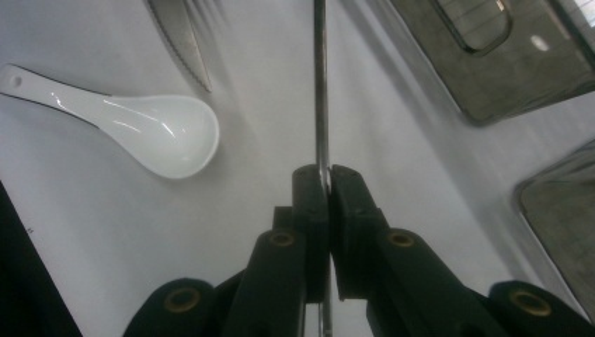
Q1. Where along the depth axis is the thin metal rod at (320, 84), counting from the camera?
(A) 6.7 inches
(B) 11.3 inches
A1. (A)

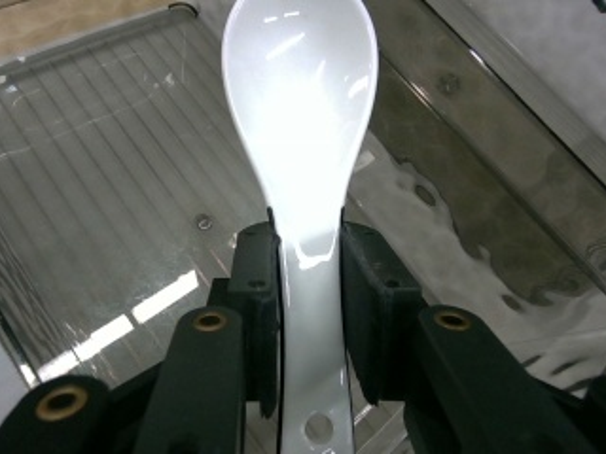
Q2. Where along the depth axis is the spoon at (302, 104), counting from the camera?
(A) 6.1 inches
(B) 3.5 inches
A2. (B)

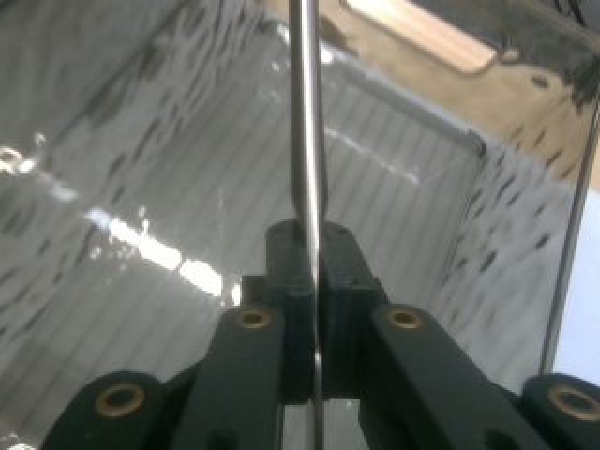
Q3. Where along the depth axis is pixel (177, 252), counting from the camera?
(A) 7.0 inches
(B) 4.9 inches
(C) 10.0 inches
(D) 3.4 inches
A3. (A)

